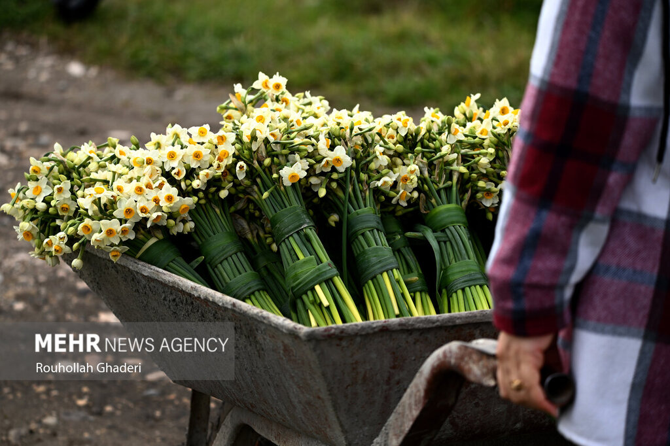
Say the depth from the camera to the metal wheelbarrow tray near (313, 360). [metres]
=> 1.55
